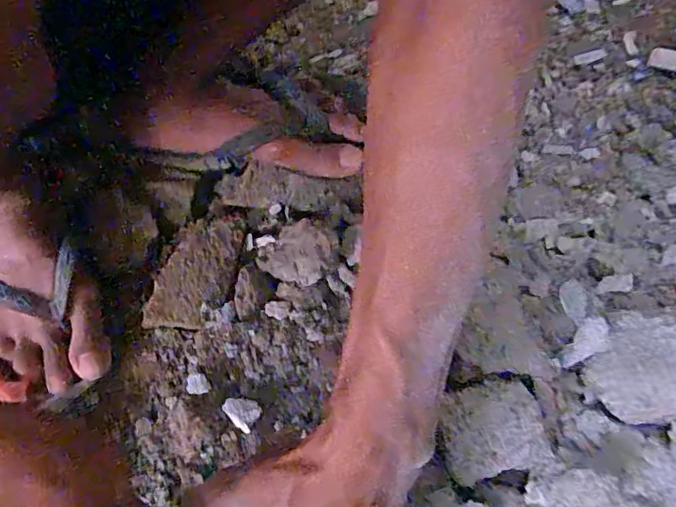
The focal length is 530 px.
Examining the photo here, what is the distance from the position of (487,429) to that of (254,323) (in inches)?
7.24

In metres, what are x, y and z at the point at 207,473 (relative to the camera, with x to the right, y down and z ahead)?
(-0.090, 0.148, 0.343)

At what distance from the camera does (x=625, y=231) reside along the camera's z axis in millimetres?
466

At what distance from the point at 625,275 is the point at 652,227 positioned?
65 mm

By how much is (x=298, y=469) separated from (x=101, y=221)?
1.013ft

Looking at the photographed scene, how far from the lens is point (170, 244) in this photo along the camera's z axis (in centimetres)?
45.9

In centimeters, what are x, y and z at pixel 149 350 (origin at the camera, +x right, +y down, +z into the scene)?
(-15.1, 7.7, 39.9)

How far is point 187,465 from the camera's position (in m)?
0.35

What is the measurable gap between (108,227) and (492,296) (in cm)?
32.0

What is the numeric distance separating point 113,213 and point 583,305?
381mm

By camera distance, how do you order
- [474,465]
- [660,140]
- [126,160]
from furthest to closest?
[660,140]
[126,160]
[474,465]

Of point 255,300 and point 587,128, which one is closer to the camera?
point 255,300

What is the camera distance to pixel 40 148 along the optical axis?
0.42 metres

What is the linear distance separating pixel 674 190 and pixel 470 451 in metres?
0.30

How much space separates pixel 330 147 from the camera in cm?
46.2

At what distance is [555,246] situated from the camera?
455 mm

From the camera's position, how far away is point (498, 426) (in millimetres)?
336

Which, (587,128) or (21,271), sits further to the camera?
(587,128)

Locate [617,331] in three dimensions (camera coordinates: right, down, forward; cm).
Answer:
(17.4, 5.1, 37.2)

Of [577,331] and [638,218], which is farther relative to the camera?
[638,218]

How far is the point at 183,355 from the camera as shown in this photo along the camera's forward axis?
0.40m

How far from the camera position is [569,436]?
13.78 inches

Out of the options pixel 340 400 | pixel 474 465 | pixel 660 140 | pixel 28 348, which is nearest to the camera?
pixel 340 400
